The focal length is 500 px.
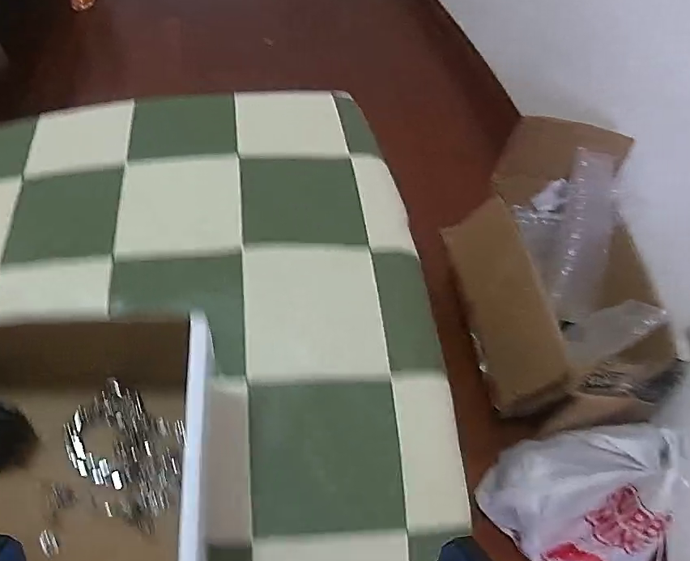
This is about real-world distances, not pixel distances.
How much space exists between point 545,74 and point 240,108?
33.93 inches

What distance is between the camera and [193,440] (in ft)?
0.509

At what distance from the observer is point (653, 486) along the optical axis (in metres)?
0.483

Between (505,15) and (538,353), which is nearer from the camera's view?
(538,353)

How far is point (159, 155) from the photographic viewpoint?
0.317 m

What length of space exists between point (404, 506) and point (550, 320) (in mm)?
462

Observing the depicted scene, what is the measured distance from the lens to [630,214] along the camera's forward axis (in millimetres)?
747

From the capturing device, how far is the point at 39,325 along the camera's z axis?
6.76 inches

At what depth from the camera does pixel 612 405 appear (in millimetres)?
587

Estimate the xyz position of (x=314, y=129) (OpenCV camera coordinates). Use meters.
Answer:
(-0.018, -0.110, 0.354)

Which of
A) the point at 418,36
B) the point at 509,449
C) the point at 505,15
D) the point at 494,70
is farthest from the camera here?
the point at 418,36

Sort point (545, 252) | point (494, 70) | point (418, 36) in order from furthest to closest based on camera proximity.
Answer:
point (418, 36) > point (494, 70) > point (545, 252)

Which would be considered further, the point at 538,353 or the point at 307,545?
the point at 538,353

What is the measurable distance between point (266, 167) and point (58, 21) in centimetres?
137.7

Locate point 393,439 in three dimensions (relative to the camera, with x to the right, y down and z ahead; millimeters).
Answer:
(26, 78, 242)

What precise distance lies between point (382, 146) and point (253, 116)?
0.714 m

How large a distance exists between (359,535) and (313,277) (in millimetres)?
141

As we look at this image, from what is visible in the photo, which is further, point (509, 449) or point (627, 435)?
point (509, 449)

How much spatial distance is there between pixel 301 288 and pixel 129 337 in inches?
4.36

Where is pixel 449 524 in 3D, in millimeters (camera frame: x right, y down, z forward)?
(57, 117, 225)

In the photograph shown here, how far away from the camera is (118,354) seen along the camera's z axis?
20.0 centimetres

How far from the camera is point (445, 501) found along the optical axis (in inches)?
9.08

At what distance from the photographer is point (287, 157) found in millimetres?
333
